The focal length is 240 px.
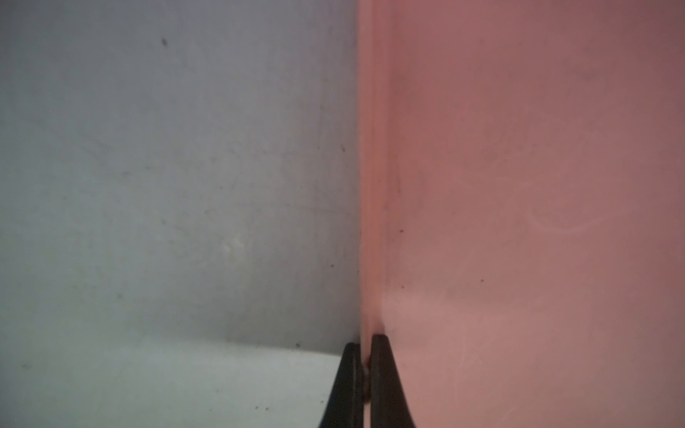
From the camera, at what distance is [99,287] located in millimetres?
73

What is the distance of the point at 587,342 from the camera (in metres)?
0.110

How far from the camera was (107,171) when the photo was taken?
2.43 inches

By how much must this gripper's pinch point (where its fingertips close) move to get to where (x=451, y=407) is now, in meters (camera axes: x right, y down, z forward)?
(0.050, 0.039, 0.021)

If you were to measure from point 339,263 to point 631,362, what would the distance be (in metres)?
0.161

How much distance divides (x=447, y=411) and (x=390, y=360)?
0.068m

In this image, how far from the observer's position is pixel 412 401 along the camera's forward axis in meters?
0.111

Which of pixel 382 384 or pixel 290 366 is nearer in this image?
pixel 382 384

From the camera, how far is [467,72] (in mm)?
62

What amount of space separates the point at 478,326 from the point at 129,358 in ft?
0.432

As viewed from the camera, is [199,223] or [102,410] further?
[102,410]

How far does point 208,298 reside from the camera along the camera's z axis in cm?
7.9

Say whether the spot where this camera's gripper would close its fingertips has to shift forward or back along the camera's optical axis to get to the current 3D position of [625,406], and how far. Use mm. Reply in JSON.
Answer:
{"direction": "forward", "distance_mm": 41}

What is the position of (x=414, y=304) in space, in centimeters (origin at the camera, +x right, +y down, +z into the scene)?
(2.5, 3.2, 9.1)

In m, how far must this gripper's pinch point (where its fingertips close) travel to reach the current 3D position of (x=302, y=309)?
0.026

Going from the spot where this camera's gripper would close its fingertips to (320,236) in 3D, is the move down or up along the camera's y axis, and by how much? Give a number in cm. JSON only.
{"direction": "up", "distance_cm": 4.3}

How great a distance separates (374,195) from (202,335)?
7.6 centimetres

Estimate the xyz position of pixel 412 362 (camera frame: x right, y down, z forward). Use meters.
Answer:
(0.028, 0.060, 0.102)

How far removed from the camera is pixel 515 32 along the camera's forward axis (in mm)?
61

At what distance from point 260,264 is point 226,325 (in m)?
0.027

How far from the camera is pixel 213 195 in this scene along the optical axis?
0.221 feet

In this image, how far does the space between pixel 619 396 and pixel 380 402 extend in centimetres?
16.4

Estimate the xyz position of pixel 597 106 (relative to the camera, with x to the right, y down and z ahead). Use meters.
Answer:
(0.074, -0.029, 0.070)

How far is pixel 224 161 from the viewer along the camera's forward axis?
0.064m
